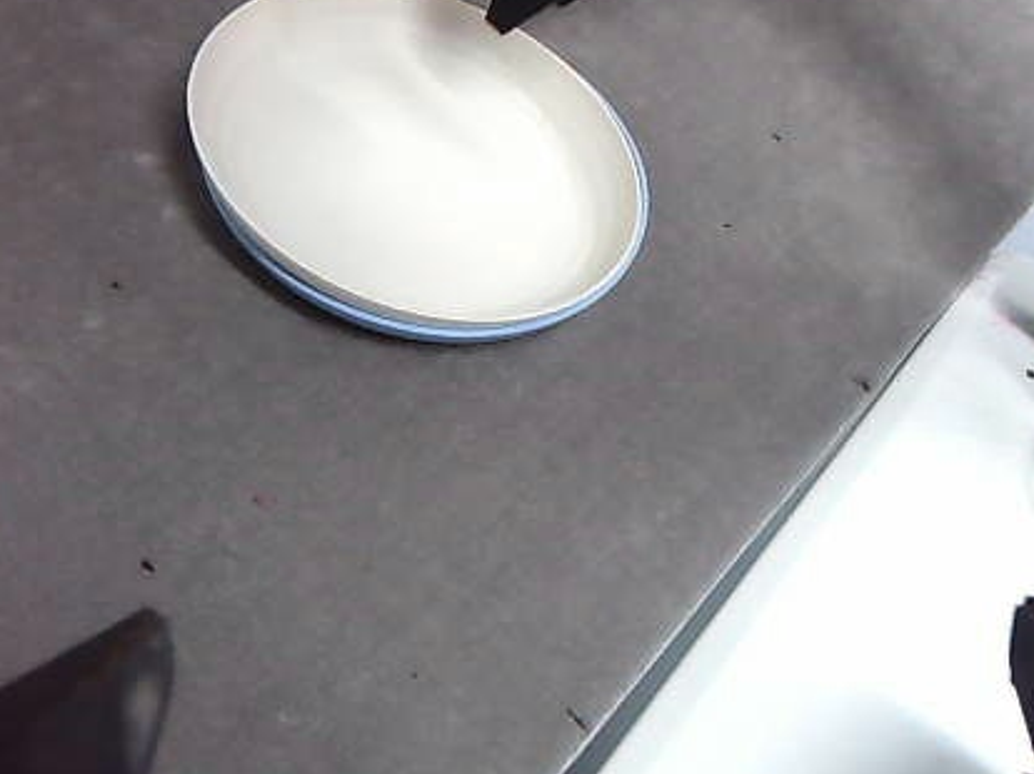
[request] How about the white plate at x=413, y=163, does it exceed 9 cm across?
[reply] yes
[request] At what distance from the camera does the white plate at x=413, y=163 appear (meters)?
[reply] 0.527 m
